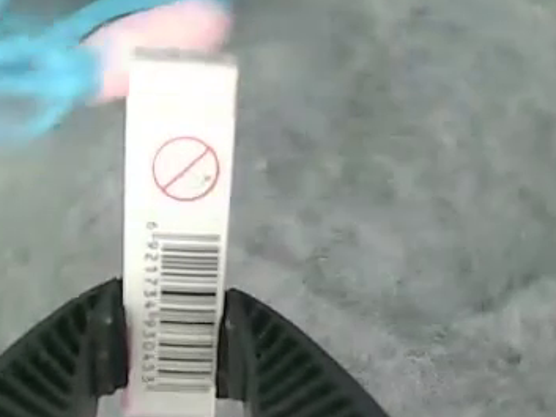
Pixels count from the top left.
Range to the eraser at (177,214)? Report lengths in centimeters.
about 11.8 centimetres

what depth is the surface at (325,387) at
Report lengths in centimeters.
about 10.5 centimetres

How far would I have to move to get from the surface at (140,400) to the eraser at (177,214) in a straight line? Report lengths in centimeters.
about 3.6 centimetres

